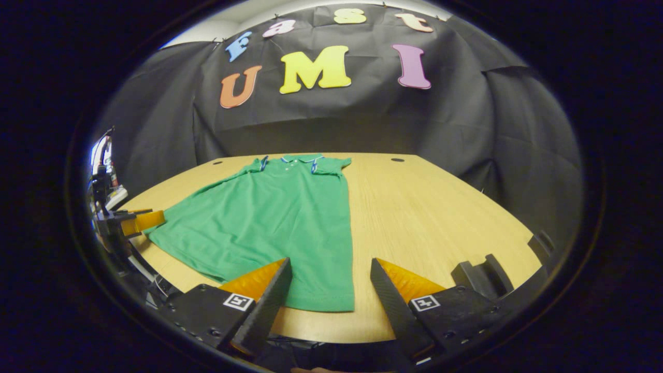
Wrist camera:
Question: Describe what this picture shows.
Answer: A fisheye view shows a green collared garment laid out on a light wooden table, with gripper fingers in front and colourful letters on a black curtain behind.

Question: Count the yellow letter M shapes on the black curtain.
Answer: One

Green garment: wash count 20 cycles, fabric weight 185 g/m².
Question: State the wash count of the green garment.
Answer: 20 cycles

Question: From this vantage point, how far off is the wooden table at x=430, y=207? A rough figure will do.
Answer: 27 centimeters

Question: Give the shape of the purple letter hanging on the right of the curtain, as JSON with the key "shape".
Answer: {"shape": "letter I"}

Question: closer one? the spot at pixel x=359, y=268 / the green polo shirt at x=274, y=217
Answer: the spot at pixel x=359, y=268

